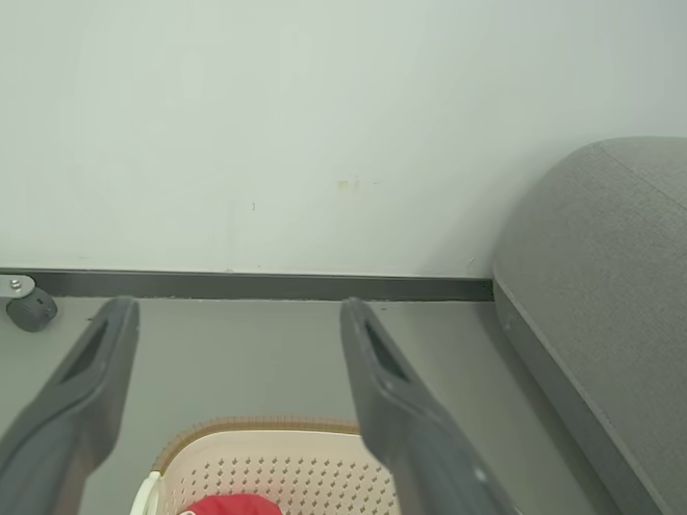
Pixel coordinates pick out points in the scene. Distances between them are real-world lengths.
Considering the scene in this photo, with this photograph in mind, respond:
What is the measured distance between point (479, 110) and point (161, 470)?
0.56 meters

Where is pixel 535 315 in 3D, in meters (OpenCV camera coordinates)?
(0.235, 0.074, 0.682)

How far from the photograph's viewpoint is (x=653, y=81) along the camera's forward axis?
0.72 m

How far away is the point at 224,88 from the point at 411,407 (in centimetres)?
55.3

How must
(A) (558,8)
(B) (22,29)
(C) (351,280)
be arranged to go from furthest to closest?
(C) (351,280) > (A) (558,8) > (B) (22,29)

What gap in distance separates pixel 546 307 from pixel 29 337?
66.0 centimetres

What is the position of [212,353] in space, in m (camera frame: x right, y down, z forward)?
(-0.175, 0.130, 0.660)

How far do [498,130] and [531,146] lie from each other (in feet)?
0.19

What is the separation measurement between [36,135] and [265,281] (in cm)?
37.0

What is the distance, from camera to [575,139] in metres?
0.75

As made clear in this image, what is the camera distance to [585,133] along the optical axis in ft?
2.44

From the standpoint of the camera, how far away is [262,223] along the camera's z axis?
0.69 metres

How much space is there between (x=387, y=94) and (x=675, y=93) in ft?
1.25

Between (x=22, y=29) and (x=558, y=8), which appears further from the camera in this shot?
(x=558, y=8)

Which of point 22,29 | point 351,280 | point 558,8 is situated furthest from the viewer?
point 351,280

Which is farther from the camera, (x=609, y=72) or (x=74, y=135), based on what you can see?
(x=609, y=72)

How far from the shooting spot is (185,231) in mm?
669

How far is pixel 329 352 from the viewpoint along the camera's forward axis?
71.8 centimetres

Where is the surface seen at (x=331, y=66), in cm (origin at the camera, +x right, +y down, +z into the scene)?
(-1.5, -21.8, 59.8)

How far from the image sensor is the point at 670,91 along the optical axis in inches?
28.87

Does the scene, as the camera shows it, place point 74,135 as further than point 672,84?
No

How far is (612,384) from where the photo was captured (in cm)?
57.1

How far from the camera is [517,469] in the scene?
63.6cm
